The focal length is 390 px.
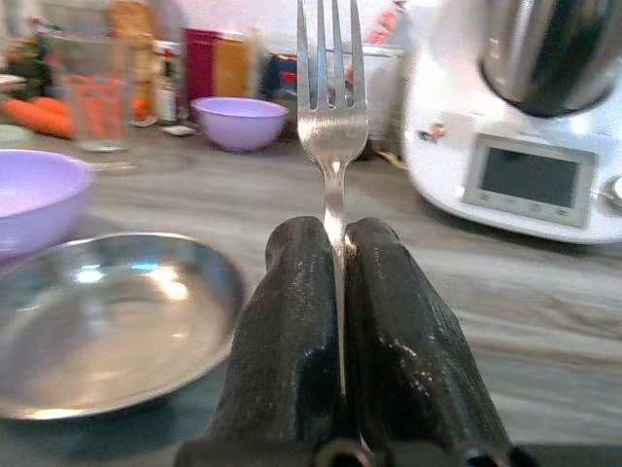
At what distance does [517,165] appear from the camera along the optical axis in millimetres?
419

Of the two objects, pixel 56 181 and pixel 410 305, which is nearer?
pixel 410 305

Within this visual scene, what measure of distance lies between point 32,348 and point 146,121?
0.552 m

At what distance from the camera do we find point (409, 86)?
0.479m

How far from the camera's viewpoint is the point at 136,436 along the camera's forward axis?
0.179 meters

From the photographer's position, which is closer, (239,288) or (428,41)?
(239,288)

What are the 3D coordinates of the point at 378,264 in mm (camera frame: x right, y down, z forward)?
(13, 7, 74)

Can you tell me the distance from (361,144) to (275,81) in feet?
1.942

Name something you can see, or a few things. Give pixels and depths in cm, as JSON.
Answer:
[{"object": "fork", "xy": [330, 107], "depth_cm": 12.6}]

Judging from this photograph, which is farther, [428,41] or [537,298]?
[428,41]

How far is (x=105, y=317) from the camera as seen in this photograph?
24.2 cm

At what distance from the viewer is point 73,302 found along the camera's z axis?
9.63 inches

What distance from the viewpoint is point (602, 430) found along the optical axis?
0.213 meters

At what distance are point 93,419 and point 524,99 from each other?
47.5 cm

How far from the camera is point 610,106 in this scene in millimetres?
422

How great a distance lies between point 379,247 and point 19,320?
23.2cm

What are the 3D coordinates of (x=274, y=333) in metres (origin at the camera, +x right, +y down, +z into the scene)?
(-0.005, 0.016, 0.059)

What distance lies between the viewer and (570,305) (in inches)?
12.65
